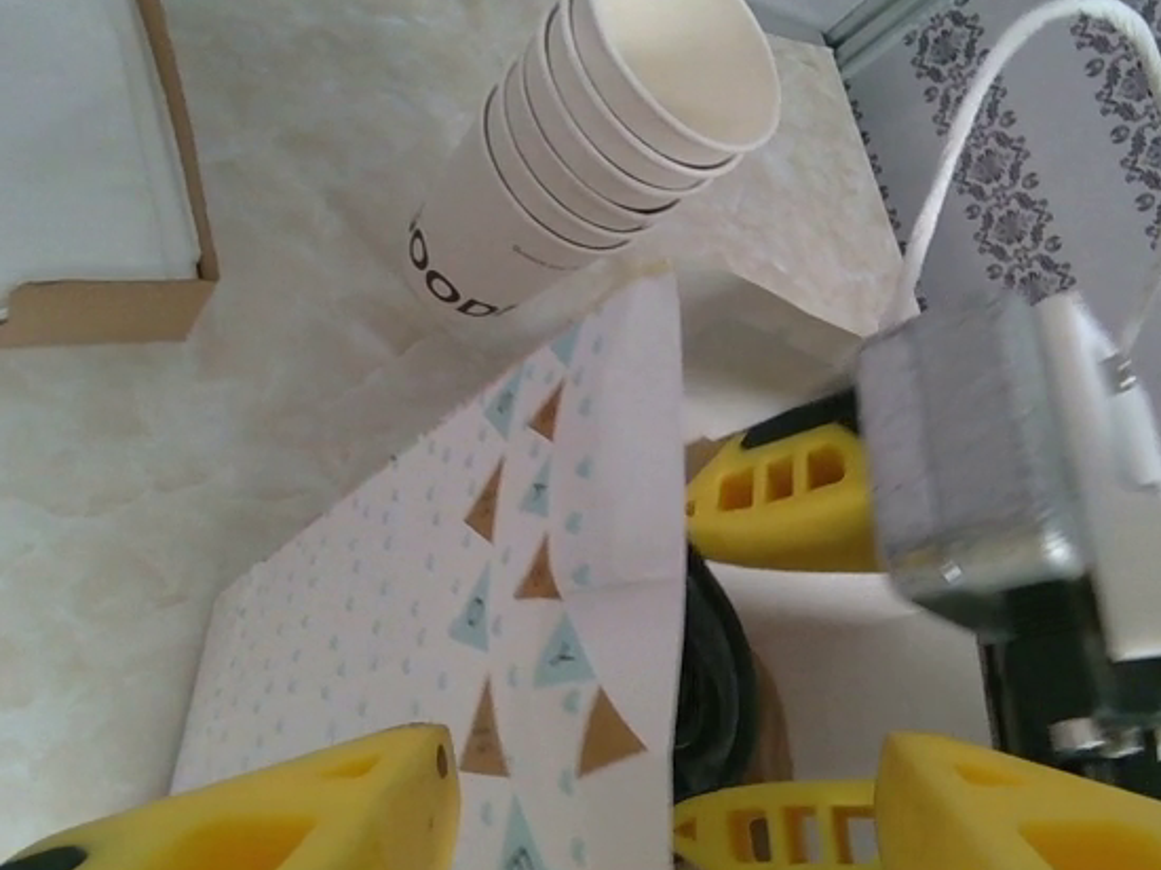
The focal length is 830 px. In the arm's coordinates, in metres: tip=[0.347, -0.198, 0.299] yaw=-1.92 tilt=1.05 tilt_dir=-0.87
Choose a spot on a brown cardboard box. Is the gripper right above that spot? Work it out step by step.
Brown cardboard box: at (49, 311)
Going straight down, the gripper lands at: (150, 793)
Error right in the image ≈ -0.072 m
Error up in the image ≈ 0.154 m
Image right, in the arm's axes = (cos(yaw), sin(yaw)) = (cos(-1.92), sin(-1.92)) = (-0.342, -0.940)
Image up, in the arm's axes = (-sin(yaw), cos(yaw)) = (0.940, -0.342)
Move = error right · image right + error up · image up = -0.072 · (-0.342, -0.940) + 0.154 · (0.940, -0.342) = (0.169, 0.015) m
Goal = tip + move = (0.347, -0.198) + (0.169, 0.015) = (0.516, -0.183) m
Distance to move = √(0.169² + 0.015²) = 0.170 m
Lined up (within 0.02 m)? 0.170 ≥ 0.02, so no
